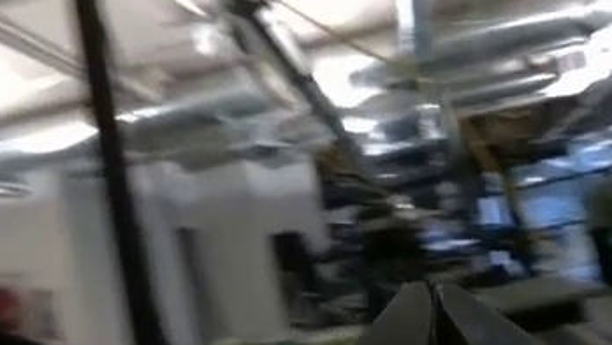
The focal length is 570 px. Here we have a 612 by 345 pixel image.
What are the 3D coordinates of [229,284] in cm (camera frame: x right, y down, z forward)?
(-77.2, 116.4, 602.0)

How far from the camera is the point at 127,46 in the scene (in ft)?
14.55

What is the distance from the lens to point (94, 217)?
556.5 cm

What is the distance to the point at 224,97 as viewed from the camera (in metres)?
5.25

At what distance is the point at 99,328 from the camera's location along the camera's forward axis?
5.36 meters

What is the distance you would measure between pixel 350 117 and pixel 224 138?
4.112 feet

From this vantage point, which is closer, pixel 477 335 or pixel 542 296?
pixel 477 335

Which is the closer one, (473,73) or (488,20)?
(488,20)

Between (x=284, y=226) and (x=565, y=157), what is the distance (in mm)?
3025

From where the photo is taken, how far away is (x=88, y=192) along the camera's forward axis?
18.398ft

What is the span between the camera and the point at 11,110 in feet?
16.60

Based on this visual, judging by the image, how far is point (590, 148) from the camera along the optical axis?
5.53 meters

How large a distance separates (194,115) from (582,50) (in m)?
3.65

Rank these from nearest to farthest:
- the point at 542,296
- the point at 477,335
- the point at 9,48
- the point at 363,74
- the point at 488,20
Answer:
the point at 477,335 → the point at 542,296 → the point at 9,48 → the point at 488,20 → the point at 363,74

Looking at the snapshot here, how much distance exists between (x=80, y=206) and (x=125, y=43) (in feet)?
6.23

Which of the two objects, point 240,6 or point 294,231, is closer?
point 240,6

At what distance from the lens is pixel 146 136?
552.8 centimetres

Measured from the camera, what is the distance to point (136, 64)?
4.64 metres

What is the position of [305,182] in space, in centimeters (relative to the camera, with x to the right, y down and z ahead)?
(1.0, 11.0, 613.4)

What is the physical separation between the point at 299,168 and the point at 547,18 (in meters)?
2.86

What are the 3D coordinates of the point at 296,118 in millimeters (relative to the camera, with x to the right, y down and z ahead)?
(-77, -540, 5960)

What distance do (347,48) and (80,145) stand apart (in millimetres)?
2608

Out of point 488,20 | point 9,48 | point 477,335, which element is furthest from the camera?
point 488,20
